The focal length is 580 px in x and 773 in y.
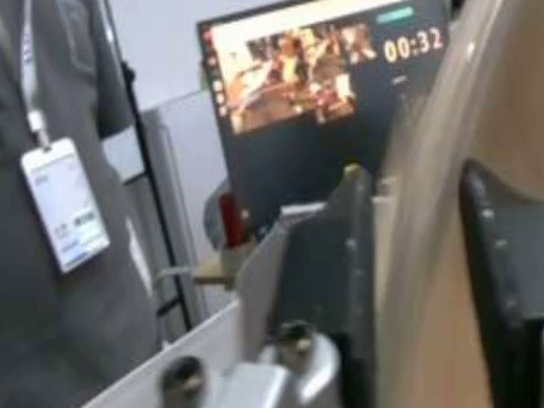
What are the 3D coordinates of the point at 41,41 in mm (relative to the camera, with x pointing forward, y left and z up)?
(739, 272, 148)

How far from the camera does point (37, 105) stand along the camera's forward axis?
72.0cm

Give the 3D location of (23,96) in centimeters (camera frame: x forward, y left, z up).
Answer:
(70.5, 27.7, 9.4)

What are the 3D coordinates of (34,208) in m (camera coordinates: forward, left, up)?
(0.709, 0.265, -0.002)

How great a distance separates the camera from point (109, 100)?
0.931 metres

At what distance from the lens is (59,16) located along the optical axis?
2.511 feet

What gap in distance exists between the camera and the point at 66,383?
0.722m

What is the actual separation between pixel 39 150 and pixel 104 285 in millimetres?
144

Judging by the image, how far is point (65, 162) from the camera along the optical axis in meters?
0.729

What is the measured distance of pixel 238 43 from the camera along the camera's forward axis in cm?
121.0

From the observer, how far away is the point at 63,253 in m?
0.715

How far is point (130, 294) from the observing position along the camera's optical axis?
2.630 ft

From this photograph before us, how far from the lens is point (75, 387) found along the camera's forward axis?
2.395ft
